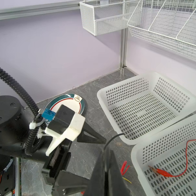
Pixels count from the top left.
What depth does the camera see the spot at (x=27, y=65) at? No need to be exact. 56 centimetres.
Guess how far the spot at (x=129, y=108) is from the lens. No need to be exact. 53 centimetres.
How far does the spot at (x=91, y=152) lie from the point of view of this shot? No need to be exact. 42 centimetres.
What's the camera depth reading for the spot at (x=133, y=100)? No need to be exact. 56 centimetres.
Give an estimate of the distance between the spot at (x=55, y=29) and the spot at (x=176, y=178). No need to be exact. 73 centimetres.
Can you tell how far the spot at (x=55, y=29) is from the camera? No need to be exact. 53 centimetres.
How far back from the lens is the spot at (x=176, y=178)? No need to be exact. 33 centimetres.
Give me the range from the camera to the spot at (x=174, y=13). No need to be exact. 41 centimetres.
